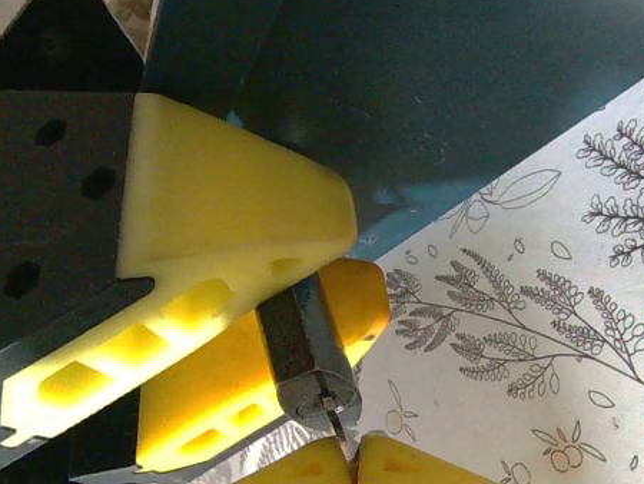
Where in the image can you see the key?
[337,421]

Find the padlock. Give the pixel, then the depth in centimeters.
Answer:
[309,355], 8.8 centimeters

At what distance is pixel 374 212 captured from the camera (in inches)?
4.78

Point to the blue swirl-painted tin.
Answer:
(485,40)

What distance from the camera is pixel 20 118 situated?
0.097 metres

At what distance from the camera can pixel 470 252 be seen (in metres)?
0.165

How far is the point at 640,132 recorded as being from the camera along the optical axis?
125mm

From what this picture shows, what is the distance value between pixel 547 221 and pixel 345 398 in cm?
7.9

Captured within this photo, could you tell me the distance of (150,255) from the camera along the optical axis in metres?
0.077

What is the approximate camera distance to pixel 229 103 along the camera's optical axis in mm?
94

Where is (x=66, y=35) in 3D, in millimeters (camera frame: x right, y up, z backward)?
(-66, 54, -148)

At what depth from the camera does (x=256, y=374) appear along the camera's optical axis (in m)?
0.111

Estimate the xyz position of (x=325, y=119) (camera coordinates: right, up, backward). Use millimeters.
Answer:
(1, 21, -96)

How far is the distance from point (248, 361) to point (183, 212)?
41 millimetres

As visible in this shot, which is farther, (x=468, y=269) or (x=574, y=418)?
(x=468, y=269)

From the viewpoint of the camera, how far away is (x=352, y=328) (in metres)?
0.118

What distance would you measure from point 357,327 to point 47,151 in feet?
0.218

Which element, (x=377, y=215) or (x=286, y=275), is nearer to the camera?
(x=286, y=275)

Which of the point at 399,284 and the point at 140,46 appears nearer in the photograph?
the point at 399,284

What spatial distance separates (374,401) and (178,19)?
0.490 ft
